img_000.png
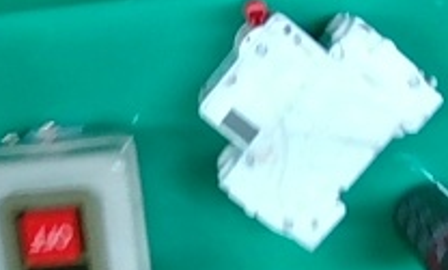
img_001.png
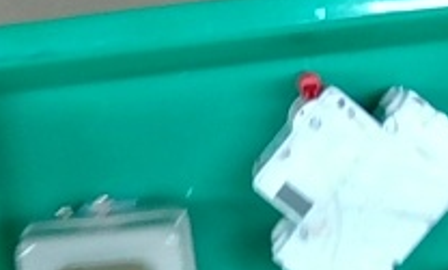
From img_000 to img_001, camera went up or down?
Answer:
up
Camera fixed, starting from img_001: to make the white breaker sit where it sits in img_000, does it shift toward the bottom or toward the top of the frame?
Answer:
toward the top
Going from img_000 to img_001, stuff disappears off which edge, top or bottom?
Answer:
bottom
